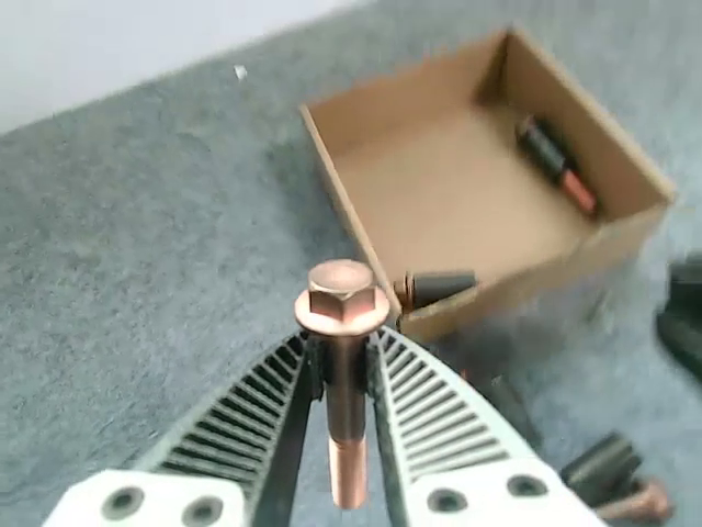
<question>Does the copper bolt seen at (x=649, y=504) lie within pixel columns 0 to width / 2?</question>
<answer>no</answer>
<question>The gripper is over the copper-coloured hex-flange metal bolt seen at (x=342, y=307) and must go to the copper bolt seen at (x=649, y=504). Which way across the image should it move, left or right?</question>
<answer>right</answer>
